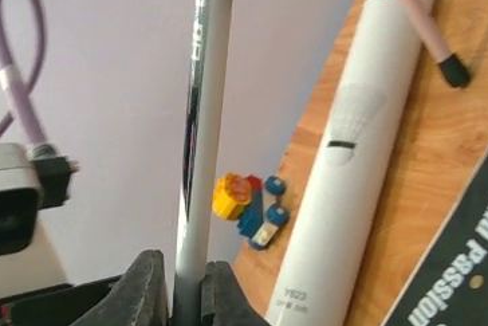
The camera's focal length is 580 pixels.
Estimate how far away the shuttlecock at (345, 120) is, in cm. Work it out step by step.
Actual span ≈ 7.7 cm
Edges: (324, 157), (367, 86)
Span in the image = √((367 − 324)² + (157 − 86)²) = 83 px
Depth = focal length × actual span ÷ span in the image = 580 × 7.7 ÷ 83 = 53.8 cm
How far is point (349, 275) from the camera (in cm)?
48.7
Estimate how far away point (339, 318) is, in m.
0.479
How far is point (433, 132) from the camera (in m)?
0.488
